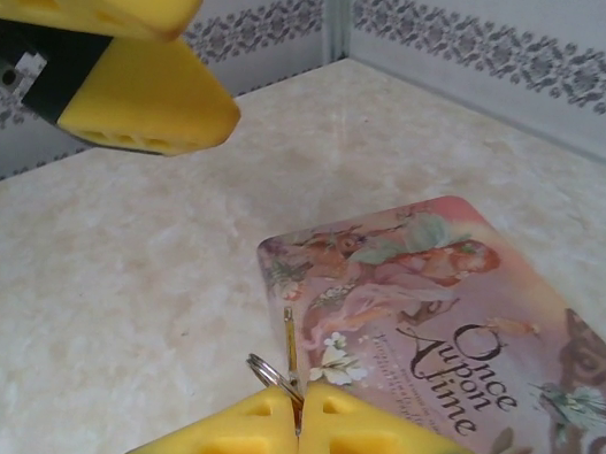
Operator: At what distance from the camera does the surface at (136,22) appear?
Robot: 3.4 in.
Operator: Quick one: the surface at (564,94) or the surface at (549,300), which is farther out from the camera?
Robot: The surface at (564,94).
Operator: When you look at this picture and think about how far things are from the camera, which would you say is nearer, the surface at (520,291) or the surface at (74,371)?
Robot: The surface at (520,291).
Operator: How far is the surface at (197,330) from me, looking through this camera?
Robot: 15.4 in.
